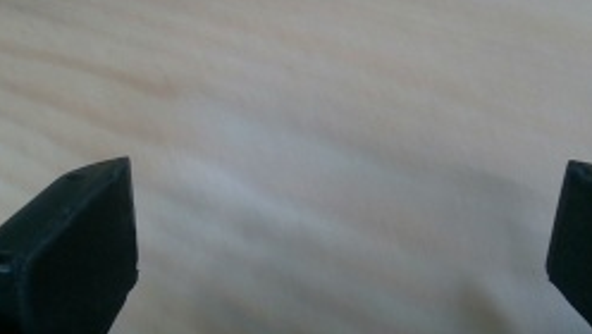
The z-distance from the camera to the point at x=120, y=261 is 8.5 cm.
The distance from the camera to the point at x=519, y=46 comes out to 14.8 cm.
In this image, the depth of the point at x=63, y=282 is roughly 6.8 cm.
From the viewpoint of this photo, the point at x=325, y=34 is 15.4 cm away.
The point at x=516, y=137 appears at a camera distance of 13.4 cm.
From where the picture was taken, the point at x=397, y=308 is about 11.4 cm away.
